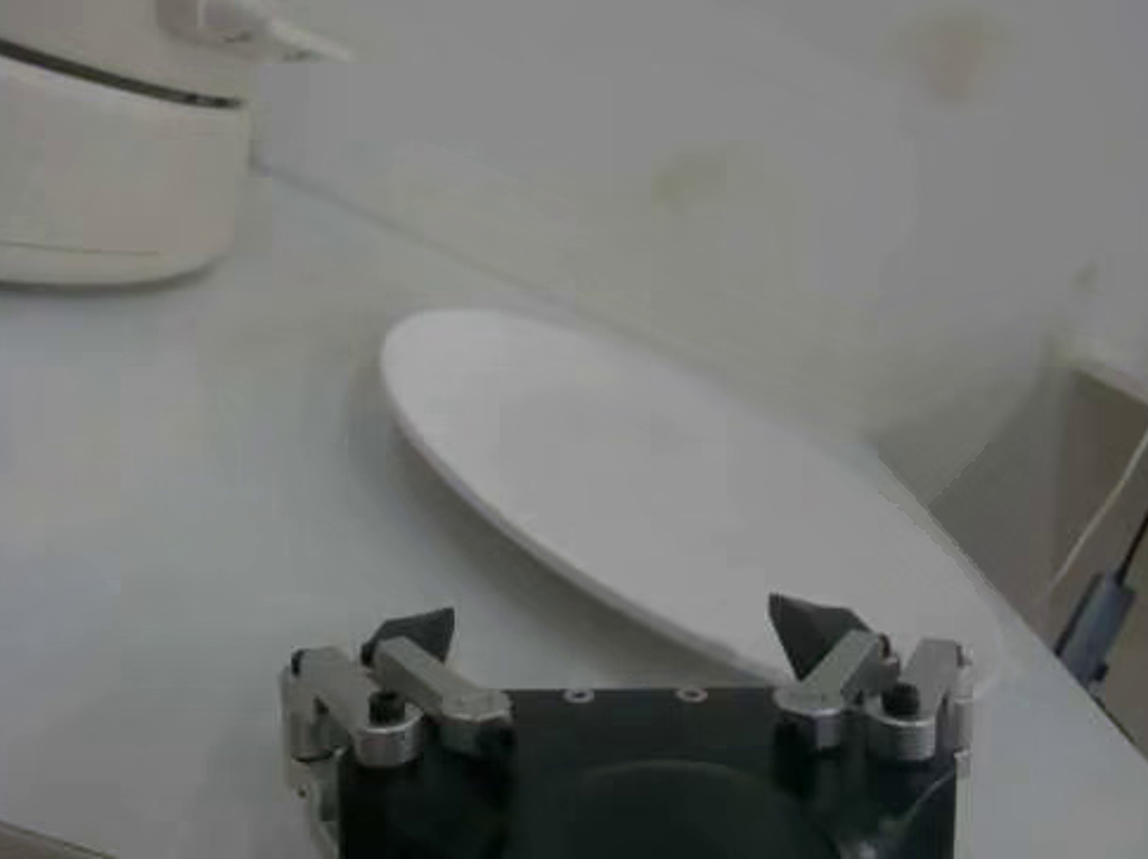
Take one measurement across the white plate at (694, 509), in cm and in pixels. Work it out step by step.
True span ~ 29.7 cm
Opposite edges: (384, 374), (1000, 644)
Span in the image = sqrt((1000 - 384)**2 + (644 - 374)**2) = 673 px
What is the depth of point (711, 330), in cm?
71.5
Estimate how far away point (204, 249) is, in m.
0.385
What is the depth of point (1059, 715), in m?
0.370
